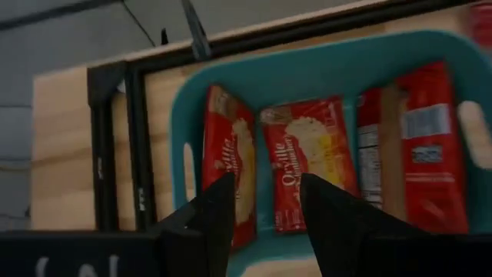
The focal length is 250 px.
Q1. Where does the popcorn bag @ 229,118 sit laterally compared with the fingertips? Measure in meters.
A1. Close to 0.031 meters to the left.

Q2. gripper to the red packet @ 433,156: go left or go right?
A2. Right, that's it.

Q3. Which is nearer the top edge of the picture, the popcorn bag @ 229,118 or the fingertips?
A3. The popcorn bag @ 229,118 is closer to the top edge than the fingertips.

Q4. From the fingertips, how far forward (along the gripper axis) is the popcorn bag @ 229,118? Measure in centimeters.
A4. 16.4 centimeters or so.

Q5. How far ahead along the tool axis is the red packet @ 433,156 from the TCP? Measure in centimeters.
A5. 11.4 centimeters from the fingertips.

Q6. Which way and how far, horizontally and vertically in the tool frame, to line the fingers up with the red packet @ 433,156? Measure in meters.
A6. Go 0.161 meters to the right and 0.036 meters down.

